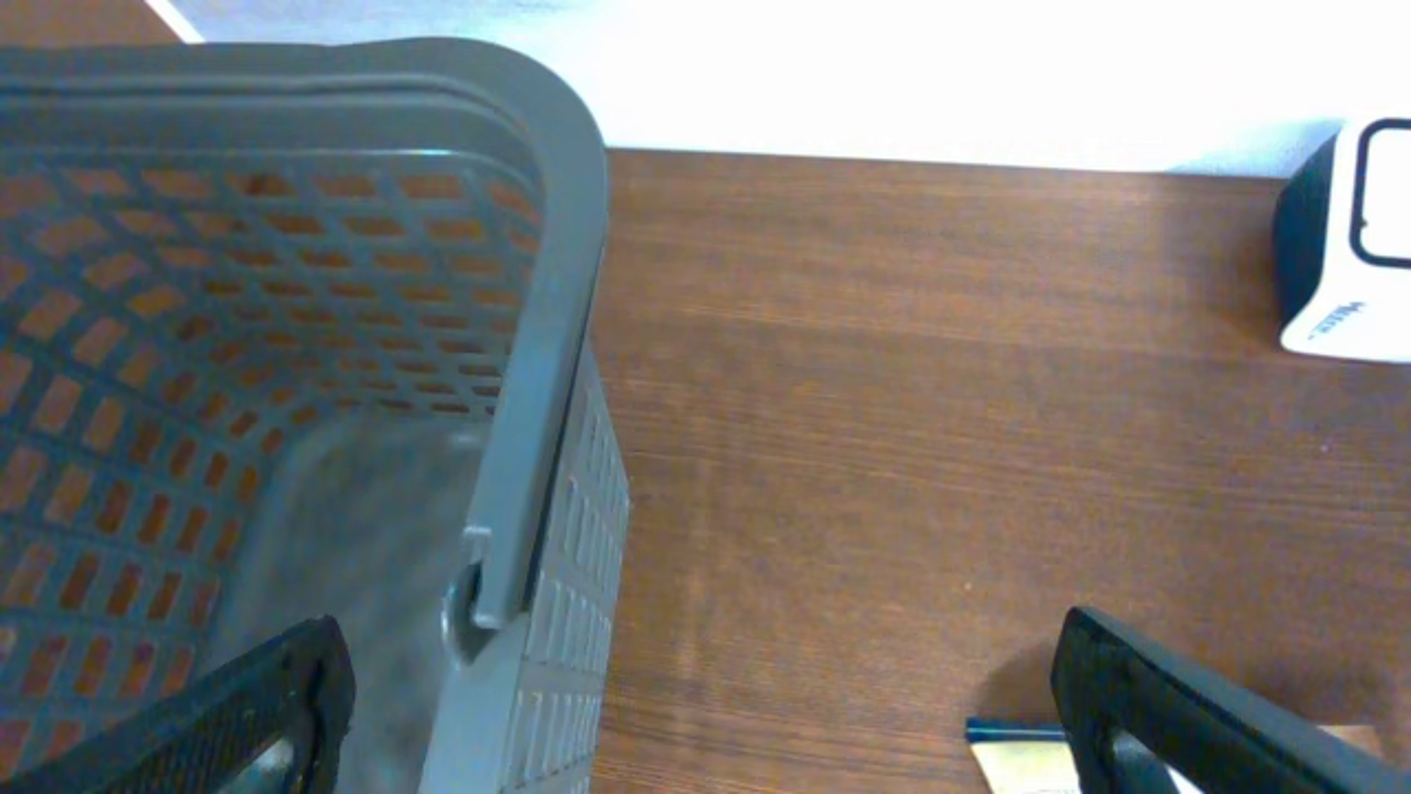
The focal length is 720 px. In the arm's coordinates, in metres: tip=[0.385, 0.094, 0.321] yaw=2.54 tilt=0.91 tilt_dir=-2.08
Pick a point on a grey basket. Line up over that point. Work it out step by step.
Grey basket: pixel (305, 217)
Going straight down, the gripper lands at: (773, 719)
Gap right in the image ≈ -0.205 m
Gap up in the image ≈ 0.206 m
Image right, in the arm's axes = (cos(yaw), sin(yaw)) = (cos(2.54), sin(2.54)) = (-0.824, 0.566)
Image up, in the arm's axes = (-sin(yaw), cos(yaw)) = (-0.566, -0.824)
Move = gap right × image right + gap up × image up = -0.205 × (-0.824, 0.566) + 0.206 × (-0.566, -0.824) = (0.052, -0.286) m
New position = tip + move = (0.385, 0.094) + (0.052, -0.286) = (0.437, -0.192) m
Distance to move = √(0.052² + (-0.286)²) = 0.291 m
Lined up already (within 0.02 m)? 0.291 ≥ 0.02, so no
